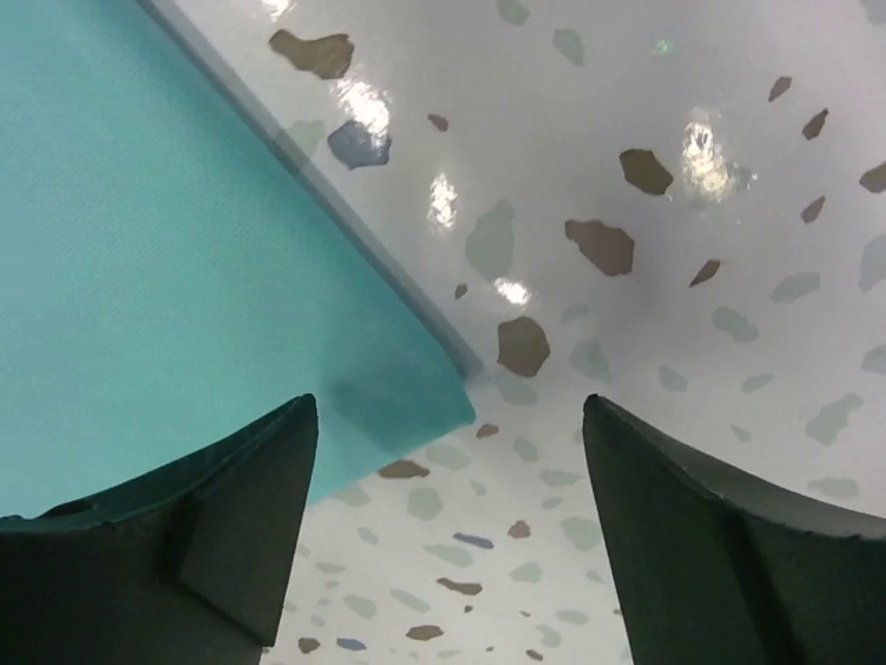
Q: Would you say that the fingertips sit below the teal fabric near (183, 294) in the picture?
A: yes
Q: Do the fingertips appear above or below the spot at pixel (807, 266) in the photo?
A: below
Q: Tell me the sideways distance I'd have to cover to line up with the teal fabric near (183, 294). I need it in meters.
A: left by 0.078
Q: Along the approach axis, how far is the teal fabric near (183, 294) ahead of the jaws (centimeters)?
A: 3.1
